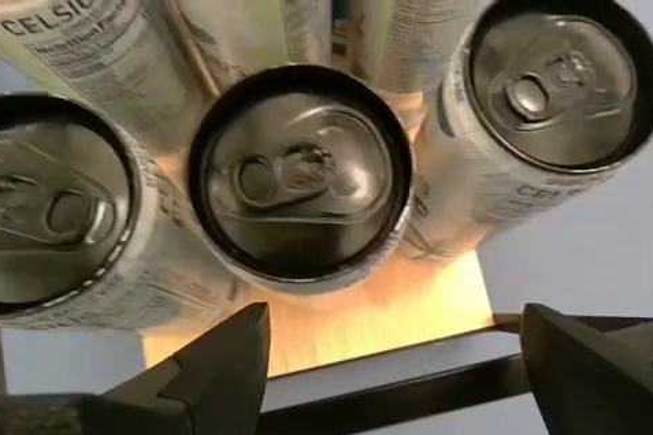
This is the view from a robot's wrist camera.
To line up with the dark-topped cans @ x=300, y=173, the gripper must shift left.
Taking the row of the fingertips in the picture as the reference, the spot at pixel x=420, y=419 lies below it.
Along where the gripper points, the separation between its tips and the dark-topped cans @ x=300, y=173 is 0.009 metres.
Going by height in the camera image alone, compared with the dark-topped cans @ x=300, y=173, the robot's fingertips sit lower.
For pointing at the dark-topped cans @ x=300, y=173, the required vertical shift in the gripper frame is up.
